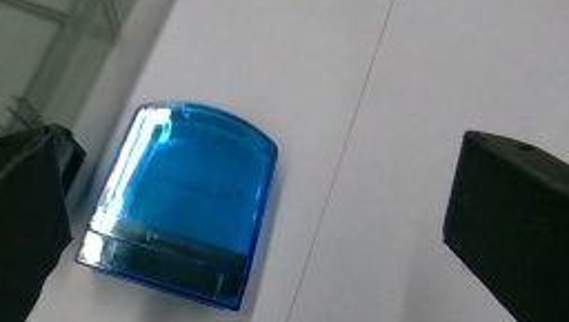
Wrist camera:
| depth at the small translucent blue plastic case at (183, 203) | 14.4 centimeters |
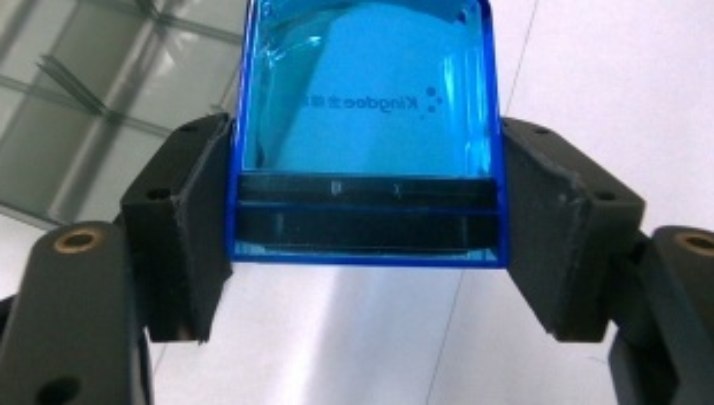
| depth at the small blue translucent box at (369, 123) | 10.3 centimeters |
